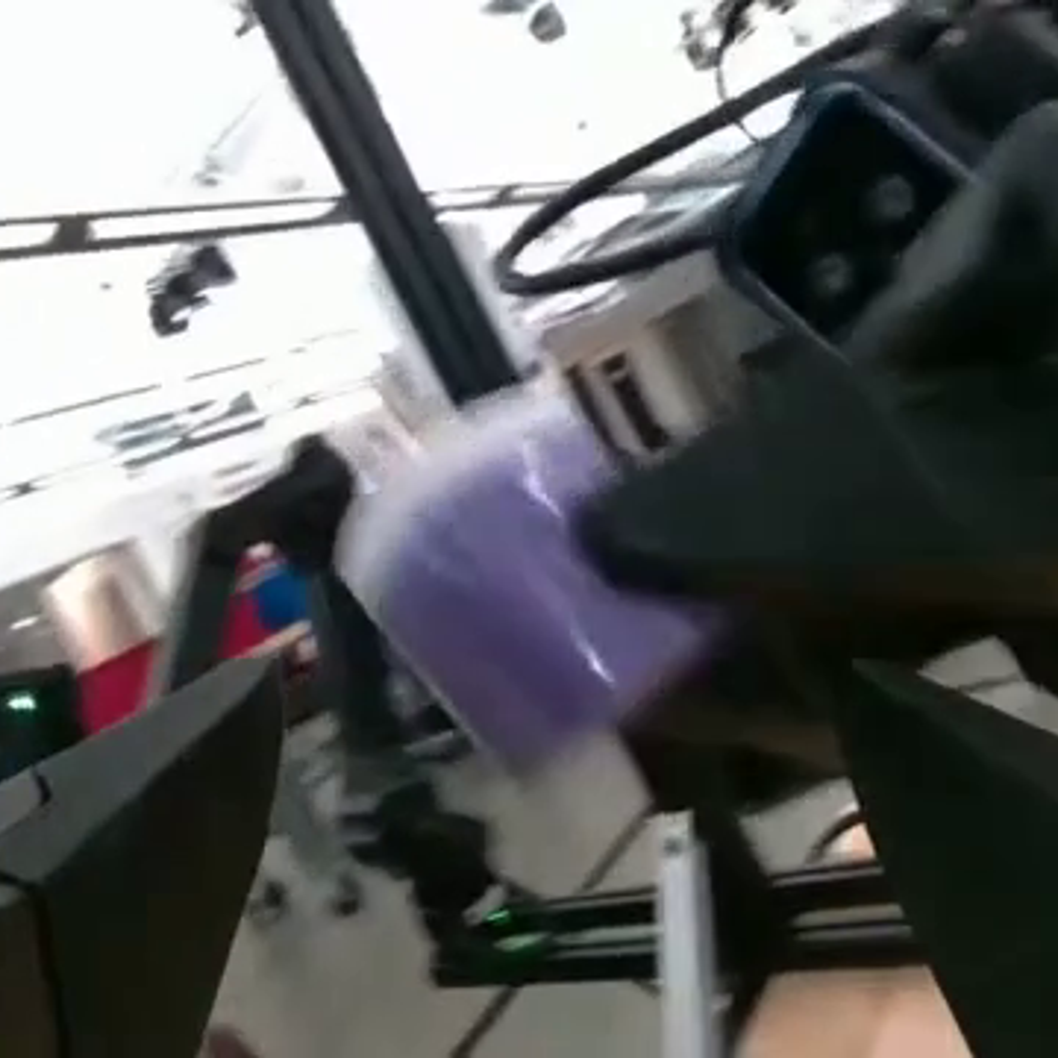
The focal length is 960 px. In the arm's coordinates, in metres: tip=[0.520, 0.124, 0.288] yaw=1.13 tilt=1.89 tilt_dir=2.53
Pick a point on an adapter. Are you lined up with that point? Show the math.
Adapter: at (483, 612)
Where the gripper would land if lowered vertically: (568, 699)
Error right in the picture ≈ -0.004 m
Error up in the picture ≈ 0.007 m
Picture right, in the arm's axes = (cos(yaw), sin(yaw)) = (cos(1.13), sin(1.13)) = (0.427, 0.904)
Picture up, in the arm's axes = (-sin(yaw), cos(yaw)) = (-0.904, 0.427)
Move = error right * picture right + error up * picture up = -0.004 * (0.427, 0.904) + 0.007 * (-0.904, 0.427) = (-0.008, -0.001) m
Target = tip + move = (0.520, 0.124) + (-0.008, -0.001) = (0.512, 0.123) m
Distance to move = sqrt((-0.008)^2 + (-0.001)^2) = 0.008 m
Lined up (within 0.02 m)? 0.008 < 0.02, so yes
